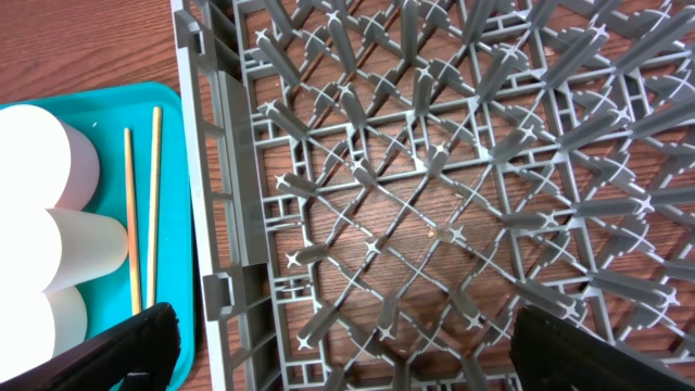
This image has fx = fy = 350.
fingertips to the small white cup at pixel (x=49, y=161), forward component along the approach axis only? Approximately 23.2 cm.
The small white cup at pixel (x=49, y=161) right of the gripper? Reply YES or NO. NO
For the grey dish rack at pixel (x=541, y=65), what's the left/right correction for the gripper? Just about 15.9 cm to the right.
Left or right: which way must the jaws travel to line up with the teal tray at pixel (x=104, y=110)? Left for the teal tray at pixel (x=104, y=110).
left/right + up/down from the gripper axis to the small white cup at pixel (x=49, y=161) Move the gripper 27.5 cm to the left and 3.5 cm down.
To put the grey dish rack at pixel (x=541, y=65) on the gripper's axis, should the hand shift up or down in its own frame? To aim directly at the grey dish rack at pixel (x=541, y=65), the end effector must shift, in its own frame, up.
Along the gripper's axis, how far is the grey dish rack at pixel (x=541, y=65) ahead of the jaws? 23.3 cm in the pointing direction.
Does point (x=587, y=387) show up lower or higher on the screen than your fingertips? In the image, point (x=587, y=387) appears lower than the fingertips.
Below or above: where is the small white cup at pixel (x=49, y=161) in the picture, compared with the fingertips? The small white cup at pixel (x=49, y=161) appears above the fingertips in the picture.
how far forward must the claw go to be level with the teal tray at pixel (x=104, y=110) Around 30.4 cm to go.
